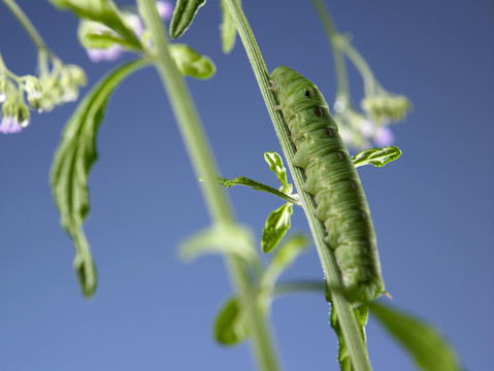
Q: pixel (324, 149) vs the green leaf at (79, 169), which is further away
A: That's pixel (324, 149).
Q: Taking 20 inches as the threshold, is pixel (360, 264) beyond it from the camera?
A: No
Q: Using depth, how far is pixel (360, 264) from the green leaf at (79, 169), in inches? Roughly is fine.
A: It's about 5 inches.
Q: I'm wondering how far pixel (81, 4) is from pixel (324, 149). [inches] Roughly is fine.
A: It comes to 5 inches.
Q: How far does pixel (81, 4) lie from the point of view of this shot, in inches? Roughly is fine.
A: 9 inches, roughly.
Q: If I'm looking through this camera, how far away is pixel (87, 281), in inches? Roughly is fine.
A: Around 9 inches.
